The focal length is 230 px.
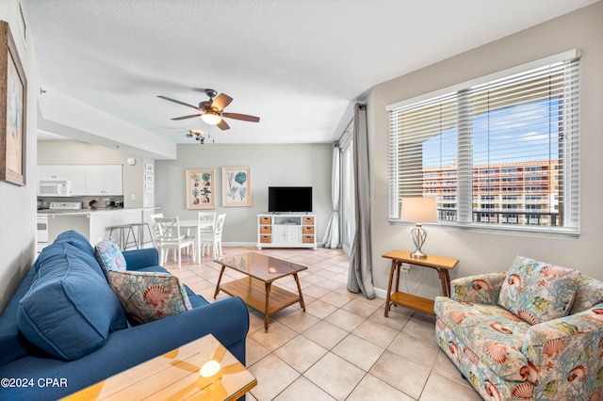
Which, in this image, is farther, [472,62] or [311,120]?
[311,120]

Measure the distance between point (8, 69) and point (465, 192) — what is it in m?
3.35

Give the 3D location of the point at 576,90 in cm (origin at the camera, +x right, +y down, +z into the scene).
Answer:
(213, -85, 175)

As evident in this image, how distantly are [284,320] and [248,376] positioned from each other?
162 centimetres

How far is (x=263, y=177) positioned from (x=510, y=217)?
15.3 ft

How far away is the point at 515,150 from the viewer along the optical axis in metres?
2.00

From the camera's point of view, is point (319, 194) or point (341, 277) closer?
point (341, 277)

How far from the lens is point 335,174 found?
5262mm

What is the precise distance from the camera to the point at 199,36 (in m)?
1.94

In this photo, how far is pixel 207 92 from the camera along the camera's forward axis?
287 centimetres

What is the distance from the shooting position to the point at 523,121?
196 cm

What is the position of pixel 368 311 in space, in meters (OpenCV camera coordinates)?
(0.73, 1.20, 2.45)

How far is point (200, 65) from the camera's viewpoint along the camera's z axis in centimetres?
235

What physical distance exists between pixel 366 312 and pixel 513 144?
2.12 meters

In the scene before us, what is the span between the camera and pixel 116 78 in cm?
261

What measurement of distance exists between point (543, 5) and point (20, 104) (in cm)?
365

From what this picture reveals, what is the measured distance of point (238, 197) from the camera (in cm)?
568

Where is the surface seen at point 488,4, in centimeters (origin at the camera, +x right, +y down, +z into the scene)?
(137, -144, 165)

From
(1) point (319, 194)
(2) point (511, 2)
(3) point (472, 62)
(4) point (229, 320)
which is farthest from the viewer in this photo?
(1) point (319, 194)

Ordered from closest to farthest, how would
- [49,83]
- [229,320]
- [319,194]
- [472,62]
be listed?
[229,320]
[472,62]
[49,83]
[319,194]

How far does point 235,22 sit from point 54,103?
292cm

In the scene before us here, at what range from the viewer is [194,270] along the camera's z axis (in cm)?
374

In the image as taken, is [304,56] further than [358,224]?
No
